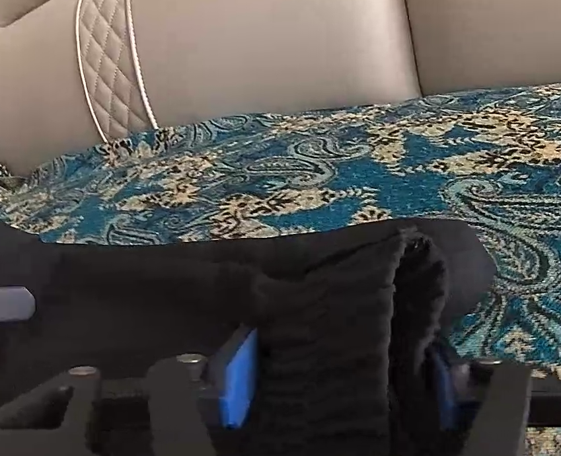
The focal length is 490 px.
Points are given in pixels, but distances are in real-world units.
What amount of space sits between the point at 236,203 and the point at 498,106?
0.664ft

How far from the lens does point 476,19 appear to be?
0.412 metres

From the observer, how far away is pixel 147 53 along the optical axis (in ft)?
1.707

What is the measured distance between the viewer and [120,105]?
1.823 ft

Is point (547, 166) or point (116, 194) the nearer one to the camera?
point (547, 166)

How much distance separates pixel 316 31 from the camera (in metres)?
0.466

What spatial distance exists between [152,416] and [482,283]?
0.131 metres

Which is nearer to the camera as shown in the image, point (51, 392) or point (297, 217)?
point (51, 392)

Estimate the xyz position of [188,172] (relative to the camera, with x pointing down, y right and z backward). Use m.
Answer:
(-0.044, -0.074, -0.389)

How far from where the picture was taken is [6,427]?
0.227 ft

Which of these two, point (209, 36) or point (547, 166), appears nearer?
point (547, 166)

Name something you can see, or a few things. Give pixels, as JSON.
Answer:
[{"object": "black pants", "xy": [147, 301]}]

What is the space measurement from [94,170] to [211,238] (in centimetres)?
33.3

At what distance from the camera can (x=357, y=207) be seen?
26.3 centimetres

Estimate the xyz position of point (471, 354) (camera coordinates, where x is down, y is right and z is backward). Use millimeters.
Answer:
(45, 66, -158)

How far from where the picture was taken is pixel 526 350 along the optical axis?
0.151 metres

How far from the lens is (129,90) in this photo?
1.784 feet

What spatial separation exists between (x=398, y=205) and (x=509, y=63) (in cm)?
26.9
